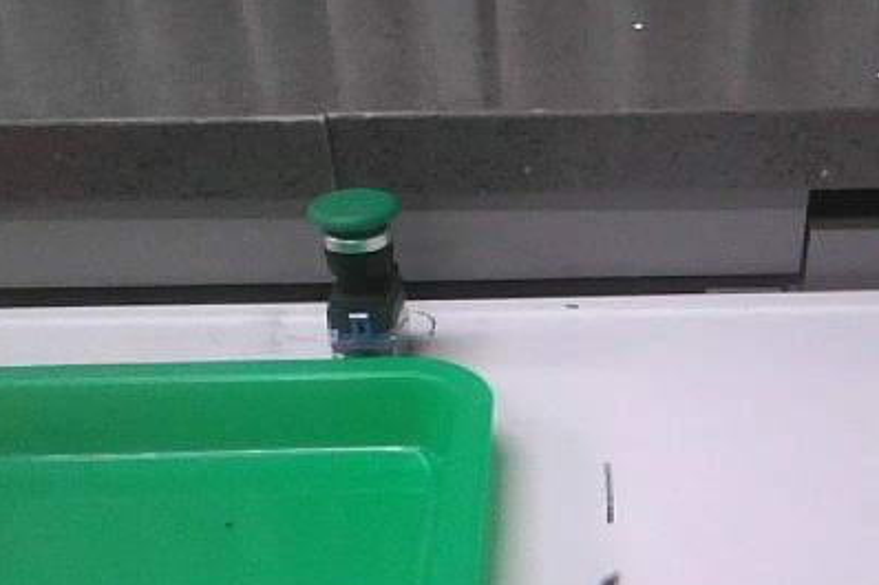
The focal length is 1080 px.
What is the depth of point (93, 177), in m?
0.504
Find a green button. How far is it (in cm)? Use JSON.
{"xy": [350, 213], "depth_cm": 44.7}
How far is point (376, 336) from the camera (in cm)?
46.7
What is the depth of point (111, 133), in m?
0.492
